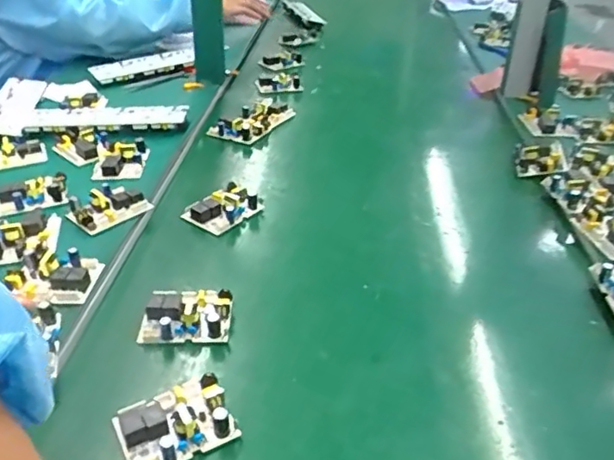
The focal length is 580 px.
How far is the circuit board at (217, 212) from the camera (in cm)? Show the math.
Edges: (180, 217), (264, 206)
Real size ≈ 10.2 cm
Size in pixels = √((264 − 180)² + (217 − 206)²) = 85 px
Depth = focal length × real size ÷ size in pixels = 580 × 10.2 ÷ 85 = 69.6 cm
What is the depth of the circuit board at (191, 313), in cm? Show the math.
Edges: (142, 317), (232, 316)
Real size ≈ 8.4 cm
Size in pixels = √((232 − 142)² + (317 − 316)²) = 90 px
Depth = focal length × real size ÷ size in pixels = 580 × 8.4 ÷ 90 = 54.1 cm
